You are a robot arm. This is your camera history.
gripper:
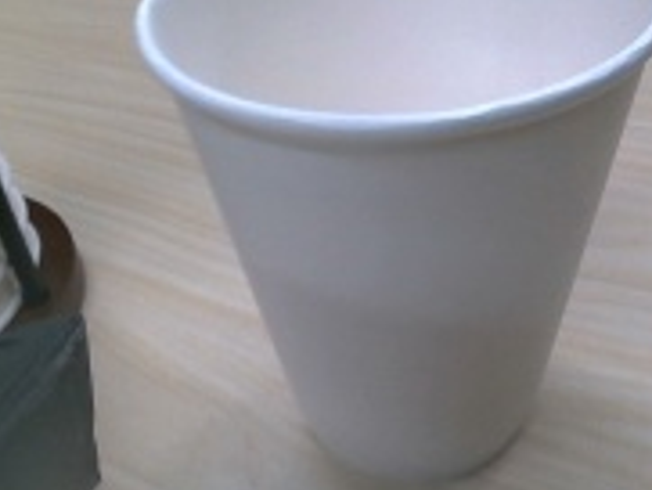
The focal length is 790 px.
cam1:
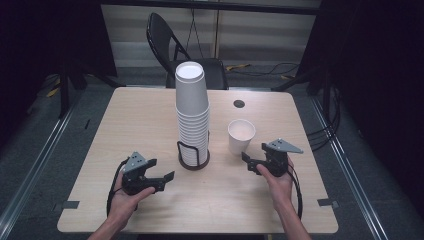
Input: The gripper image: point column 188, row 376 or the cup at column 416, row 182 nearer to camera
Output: The cup at column 416, row 182 is nearer.
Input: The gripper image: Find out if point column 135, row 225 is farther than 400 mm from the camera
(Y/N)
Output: N
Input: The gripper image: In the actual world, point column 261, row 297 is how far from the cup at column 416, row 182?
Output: About 55 mm.
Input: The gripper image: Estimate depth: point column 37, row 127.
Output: Maybe 331 mm.
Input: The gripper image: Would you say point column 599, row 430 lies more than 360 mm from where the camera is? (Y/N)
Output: N
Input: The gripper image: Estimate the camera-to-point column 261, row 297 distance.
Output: Roughly 159 mm.
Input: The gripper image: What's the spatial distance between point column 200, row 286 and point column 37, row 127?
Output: ~133 mm
